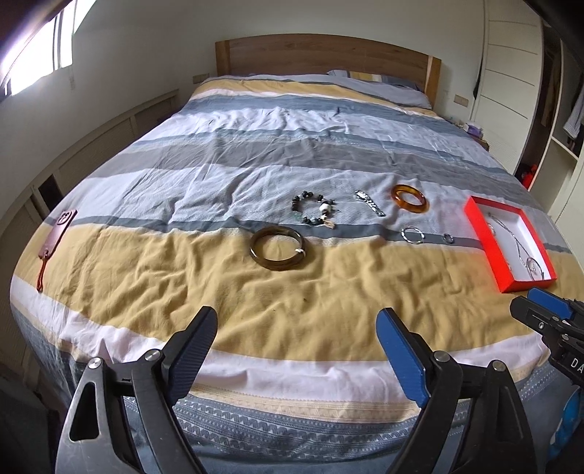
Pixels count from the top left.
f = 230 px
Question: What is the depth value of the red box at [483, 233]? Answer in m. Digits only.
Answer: 0.31

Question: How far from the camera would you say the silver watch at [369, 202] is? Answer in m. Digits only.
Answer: 0.38

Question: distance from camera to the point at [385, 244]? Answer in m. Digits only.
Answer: 0.31

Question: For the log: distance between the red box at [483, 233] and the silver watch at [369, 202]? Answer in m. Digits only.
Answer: 0.23

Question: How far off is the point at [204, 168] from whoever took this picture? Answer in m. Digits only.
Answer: 0.44

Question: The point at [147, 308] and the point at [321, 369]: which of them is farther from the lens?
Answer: point at [147, 308]

